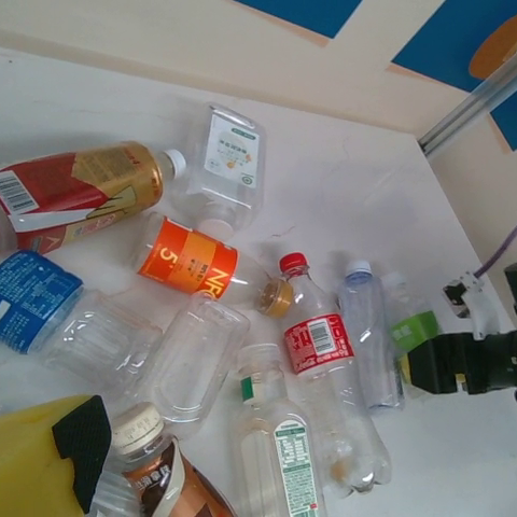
Q: How should I move, left or right, to get my gripper in line with the green-labelled bottle at 416,333?
A: right
Q: fingertips to the green-labelled bottle at 416,333, forward component along the approach axis only (cm)? A rough figure will do. Leave out the unit.
A: 34
